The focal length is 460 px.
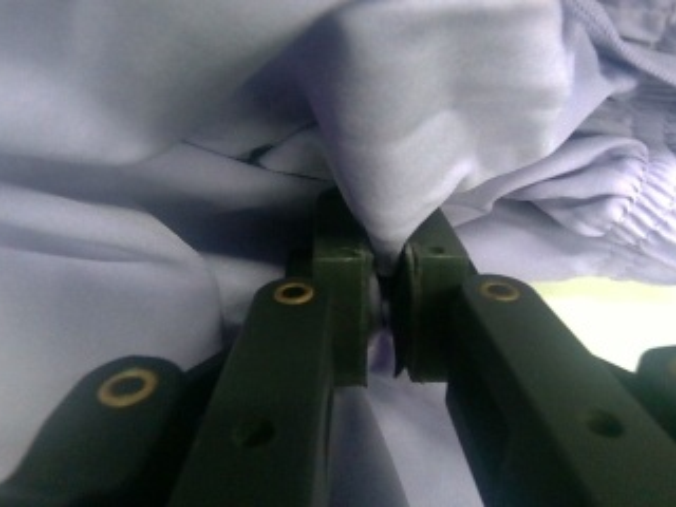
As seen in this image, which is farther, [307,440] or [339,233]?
[339,233]

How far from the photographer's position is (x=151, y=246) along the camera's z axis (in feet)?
0.32

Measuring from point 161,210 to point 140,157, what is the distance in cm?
1.2

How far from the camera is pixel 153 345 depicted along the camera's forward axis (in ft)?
0.33

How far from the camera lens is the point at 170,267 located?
3.93 inches

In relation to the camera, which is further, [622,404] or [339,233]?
[339,233]

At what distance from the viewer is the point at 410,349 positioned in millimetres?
84

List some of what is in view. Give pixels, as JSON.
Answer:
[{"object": "cloth", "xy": [427, 117]}]

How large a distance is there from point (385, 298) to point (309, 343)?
0.108ft

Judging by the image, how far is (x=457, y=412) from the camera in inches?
3.00

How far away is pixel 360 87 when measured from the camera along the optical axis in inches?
3.09

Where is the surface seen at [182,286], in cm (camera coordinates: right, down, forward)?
(-3.4, 0.7, 10.0)

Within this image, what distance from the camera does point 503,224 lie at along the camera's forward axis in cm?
13.3

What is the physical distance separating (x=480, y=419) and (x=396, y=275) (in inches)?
1.32

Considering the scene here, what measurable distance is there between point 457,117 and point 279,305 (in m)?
0.05

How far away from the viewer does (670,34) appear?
4.16 inches

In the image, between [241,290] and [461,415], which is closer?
[461,415]

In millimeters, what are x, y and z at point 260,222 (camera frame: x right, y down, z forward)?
(-17, -7, 103)
